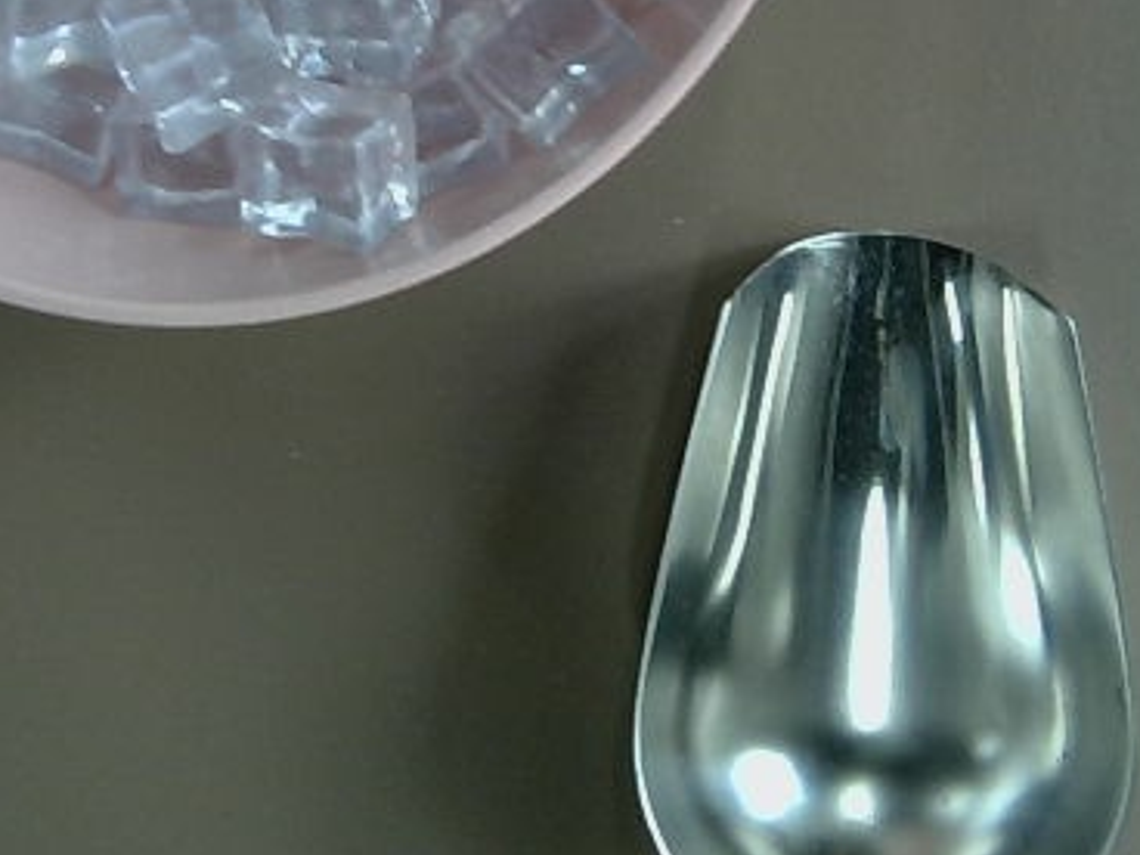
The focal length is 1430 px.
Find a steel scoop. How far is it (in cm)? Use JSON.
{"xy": [884, 741], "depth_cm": 29.7}
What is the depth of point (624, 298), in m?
0.310
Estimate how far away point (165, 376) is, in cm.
32.1
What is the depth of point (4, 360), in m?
0.324
